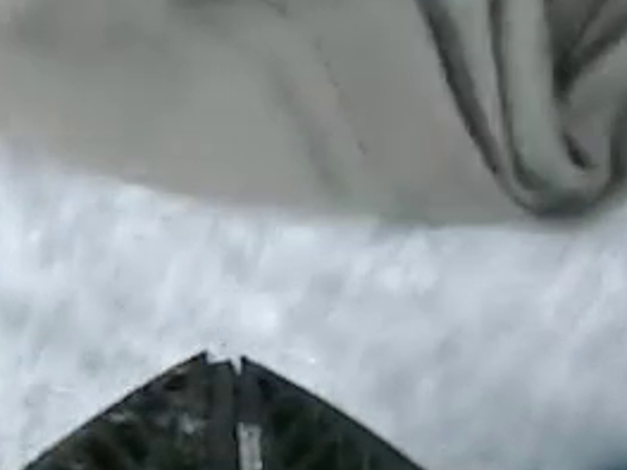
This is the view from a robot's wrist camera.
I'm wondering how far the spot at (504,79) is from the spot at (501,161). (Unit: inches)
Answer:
0.5 in
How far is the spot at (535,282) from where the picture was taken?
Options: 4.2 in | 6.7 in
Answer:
6.7 in
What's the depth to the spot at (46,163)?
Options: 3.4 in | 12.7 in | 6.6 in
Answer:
6.6 in
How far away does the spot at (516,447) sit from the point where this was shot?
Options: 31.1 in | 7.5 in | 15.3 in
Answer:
7.5 in
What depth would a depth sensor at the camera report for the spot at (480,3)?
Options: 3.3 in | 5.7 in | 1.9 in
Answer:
5.7 in
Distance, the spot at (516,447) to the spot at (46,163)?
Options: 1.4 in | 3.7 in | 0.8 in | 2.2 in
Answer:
3.7 in
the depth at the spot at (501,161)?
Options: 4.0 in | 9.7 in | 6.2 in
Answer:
6.2 in
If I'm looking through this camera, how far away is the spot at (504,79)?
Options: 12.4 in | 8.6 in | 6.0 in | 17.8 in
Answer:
6.0 in
